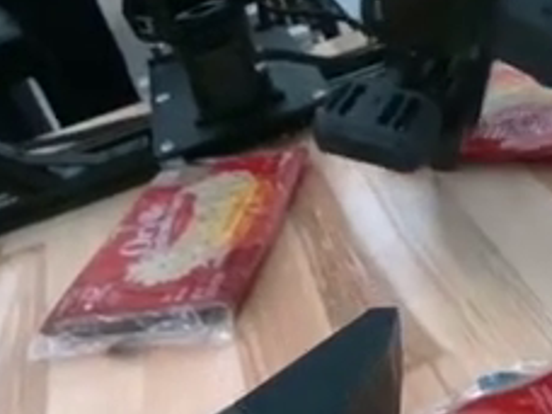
please estimate depth for the spot at (434, 119)
Report lengths in cm. A rough figure will do. Number only.
=> 37
As seen in the photo, which lies farther from the camera: the spot at (424, 308) or the spot at (342, 177)?
=> spot at (342, 177)
Range to the spot at (37, 69)? Report lengths in cm. A rough figure will do. Number only.
=> 92
depth of the spot at (444, 194)
Report lengths in cm. A rough figure will do. Number only.
=> 43
Along the viewing direction, how far away is the spot at (233, 240)? Report lengths in cm. A rough figure will do. Number only.
=> 43
What's the as-the-crow-flies distance from the spot at (434, 119) to the spot at (37, 69)? Report lengths in cm. A rough figure will do. Number only.
=> 64
